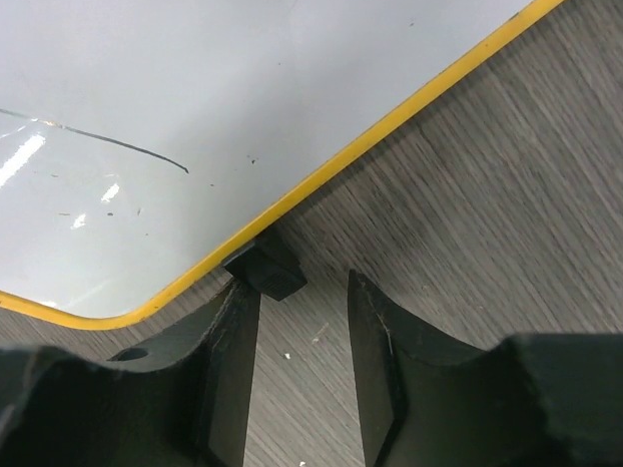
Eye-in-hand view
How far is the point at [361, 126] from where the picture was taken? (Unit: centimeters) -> Measured from the camera, the point at [361, 126] is 13.9 centimetres away.
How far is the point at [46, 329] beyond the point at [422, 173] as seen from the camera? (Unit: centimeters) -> The difference in camera distance, the point at [46, 329] minus the point at [422, 173], is 3.1 centimetres.
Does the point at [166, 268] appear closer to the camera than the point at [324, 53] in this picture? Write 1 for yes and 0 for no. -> 0
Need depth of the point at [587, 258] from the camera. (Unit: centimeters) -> The point at [587, 258] is at a depth of 14.3 centimetres.
